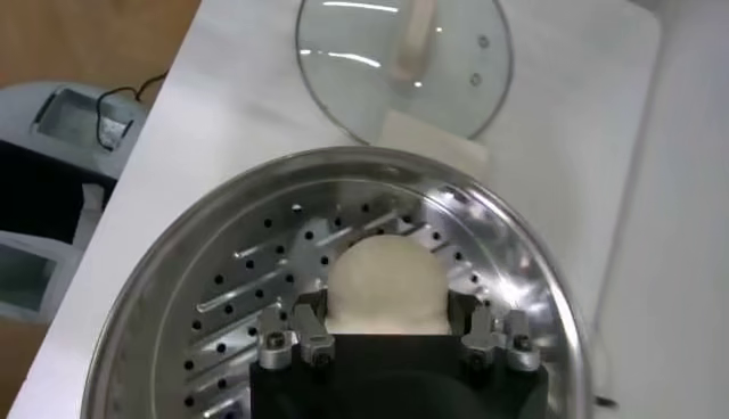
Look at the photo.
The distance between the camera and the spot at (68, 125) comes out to 95 cm.
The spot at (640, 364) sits 40 cm from the camera.
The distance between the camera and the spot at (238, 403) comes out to 27 cm.
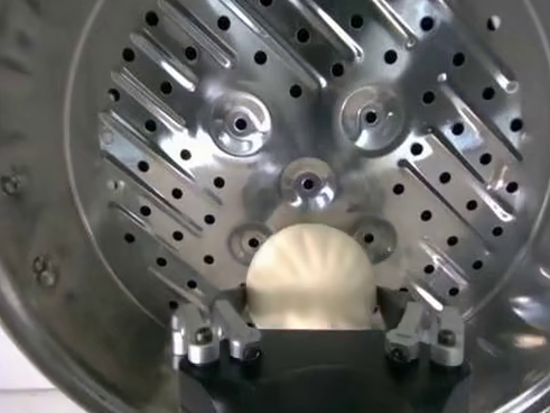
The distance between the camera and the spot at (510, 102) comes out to 19 cm.
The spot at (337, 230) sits 21 cm from the camera.
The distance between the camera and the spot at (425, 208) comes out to 21 cm.
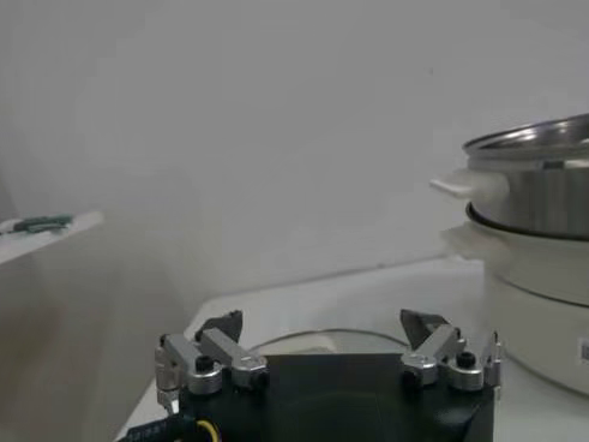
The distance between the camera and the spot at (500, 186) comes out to 34 cm.
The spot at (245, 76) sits 67 cm from the camera.
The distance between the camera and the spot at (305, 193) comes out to 71 cm.
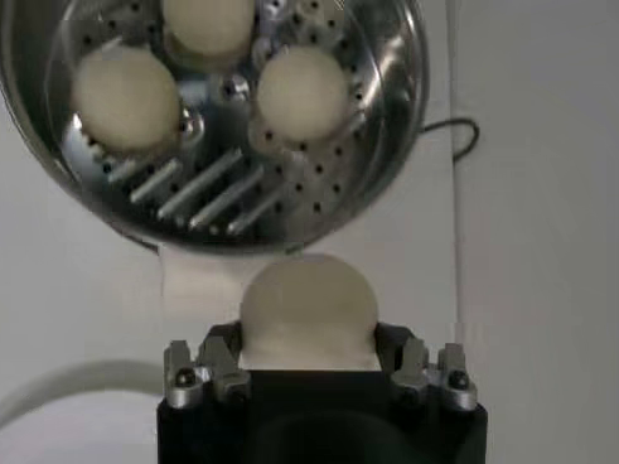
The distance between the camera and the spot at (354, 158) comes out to 37 cm.
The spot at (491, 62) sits 52 cm from the camera.
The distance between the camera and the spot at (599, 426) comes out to 34 cm.
